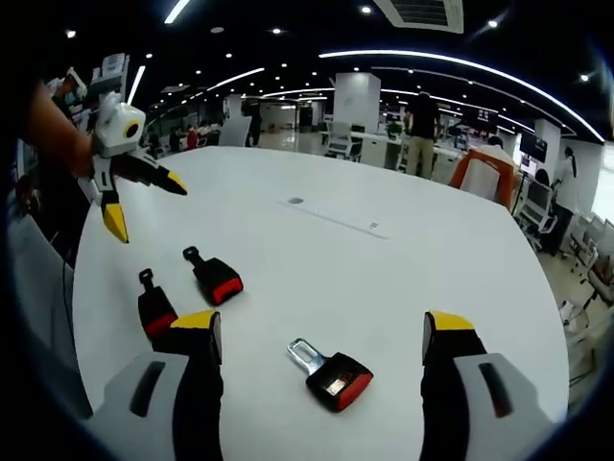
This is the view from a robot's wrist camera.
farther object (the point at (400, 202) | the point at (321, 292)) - The point at (400, 202)
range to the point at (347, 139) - 262.3 cm
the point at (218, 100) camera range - 505.5 cm
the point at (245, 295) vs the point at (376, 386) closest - The point at (376, 386)
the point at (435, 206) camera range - 55.9 cm
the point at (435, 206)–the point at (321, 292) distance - 49.7 cm
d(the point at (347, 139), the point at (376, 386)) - 285.3 cm
